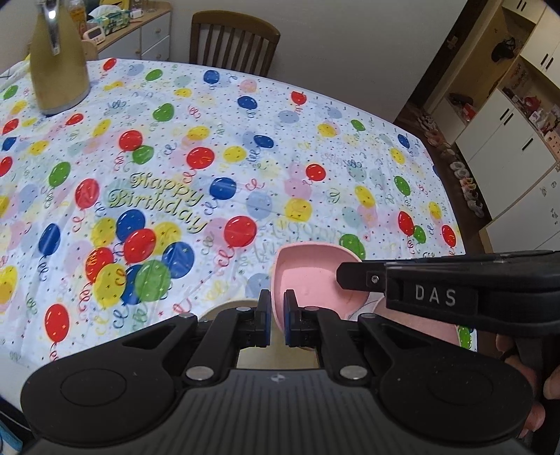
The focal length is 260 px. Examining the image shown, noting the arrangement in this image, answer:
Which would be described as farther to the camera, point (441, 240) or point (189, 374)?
point (441, 240)

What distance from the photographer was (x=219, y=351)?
0.227ft

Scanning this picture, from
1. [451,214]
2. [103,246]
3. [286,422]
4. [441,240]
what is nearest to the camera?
[286,422]

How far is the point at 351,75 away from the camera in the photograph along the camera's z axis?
107.8 cm

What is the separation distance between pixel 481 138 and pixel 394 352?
259.2 centimetres

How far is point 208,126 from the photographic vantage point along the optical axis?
42.6 cm

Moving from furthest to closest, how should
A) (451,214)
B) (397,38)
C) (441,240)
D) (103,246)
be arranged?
(397,38) → (451,214) → (441,240) → (103,246)

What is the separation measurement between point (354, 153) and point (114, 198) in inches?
17.28

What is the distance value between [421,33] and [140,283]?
4.547 ft

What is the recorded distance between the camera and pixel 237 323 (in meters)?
0.096

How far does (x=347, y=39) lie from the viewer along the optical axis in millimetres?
919

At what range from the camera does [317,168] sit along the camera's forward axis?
442 millimetres

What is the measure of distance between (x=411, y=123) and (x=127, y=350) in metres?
2.864

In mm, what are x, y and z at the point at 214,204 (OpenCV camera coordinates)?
(-86, -39, 351)

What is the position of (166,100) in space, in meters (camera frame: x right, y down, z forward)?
(-0.212, -0.255, 0.426)

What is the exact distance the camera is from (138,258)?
286mm

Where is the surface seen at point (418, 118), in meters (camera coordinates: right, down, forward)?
(1.541, -1.247, 2.346)

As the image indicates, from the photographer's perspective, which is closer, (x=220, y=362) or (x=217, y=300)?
(x=220, y=362)

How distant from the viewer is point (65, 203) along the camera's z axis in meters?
0.278

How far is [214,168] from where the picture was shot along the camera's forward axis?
38.3 cm

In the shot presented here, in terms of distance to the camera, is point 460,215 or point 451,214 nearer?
point 451,214

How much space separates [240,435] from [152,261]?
28.8 centimetres

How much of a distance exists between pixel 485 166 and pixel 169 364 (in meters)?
2.518
